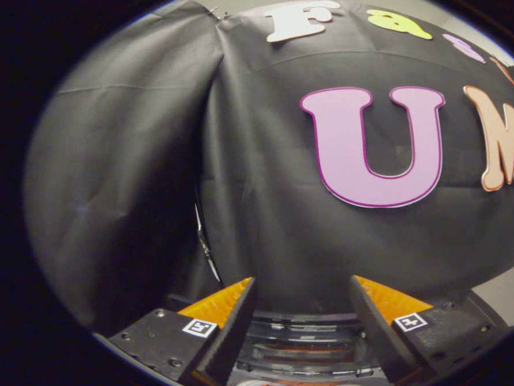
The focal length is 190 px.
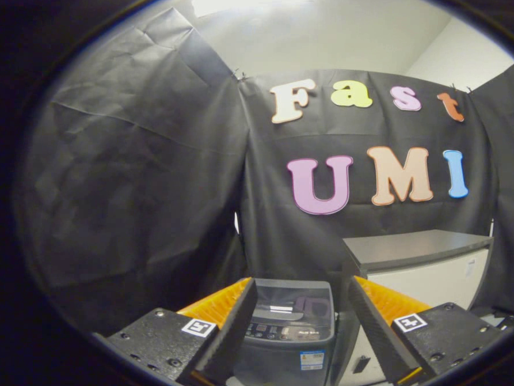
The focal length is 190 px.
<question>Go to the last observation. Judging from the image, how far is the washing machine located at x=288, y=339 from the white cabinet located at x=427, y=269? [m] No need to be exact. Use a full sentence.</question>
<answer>The washing machine located at x=288, y=339 and the white cabinet located at x=427, y=269 sit about 0.36 m from each other.</answer>
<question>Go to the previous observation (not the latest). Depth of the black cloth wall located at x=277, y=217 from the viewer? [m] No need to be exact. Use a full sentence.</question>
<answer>The distance between the camera and the black cloth wall located at x=277, y=217 comes out to 0.41 m.</answer>
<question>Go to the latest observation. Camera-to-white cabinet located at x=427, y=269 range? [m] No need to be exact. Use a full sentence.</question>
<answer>The z-distance from the camera to the white cabinet located at x=427, y=269 is 0.22 m.</answer>
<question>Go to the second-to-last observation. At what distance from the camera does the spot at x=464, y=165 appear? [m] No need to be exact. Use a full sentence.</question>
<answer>Measured from the camera, the spot at x=464, y=165 is 0.20 m away.</answer>
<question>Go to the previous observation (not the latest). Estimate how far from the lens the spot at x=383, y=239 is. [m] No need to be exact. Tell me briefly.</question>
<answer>The spot at x=383, y=239 sits 0.32 m from the camera.</answer>
